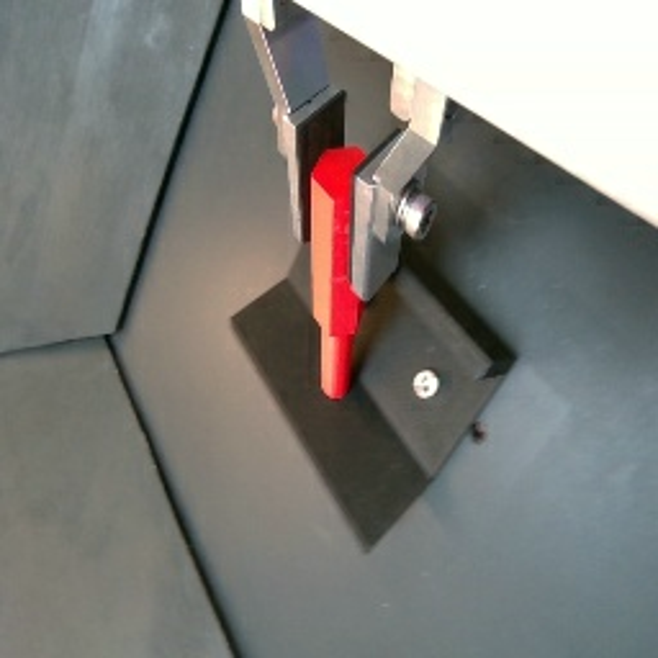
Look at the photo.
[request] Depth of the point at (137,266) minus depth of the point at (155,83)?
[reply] 61 mm
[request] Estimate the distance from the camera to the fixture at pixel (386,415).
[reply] 202 mm
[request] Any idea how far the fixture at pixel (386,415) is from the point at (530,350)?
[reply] 70 mm
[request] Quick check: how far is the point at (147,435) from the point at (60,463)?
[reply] 71 mm
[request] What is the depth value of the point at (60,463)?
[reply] 332 mm
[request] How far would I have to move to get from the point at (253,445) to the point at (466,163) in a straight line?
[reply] 183 mm
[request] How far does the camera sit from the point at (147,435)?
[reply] 348 mm
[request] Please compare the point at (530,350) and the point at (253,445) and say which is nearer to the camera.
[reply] the point at (530,350)
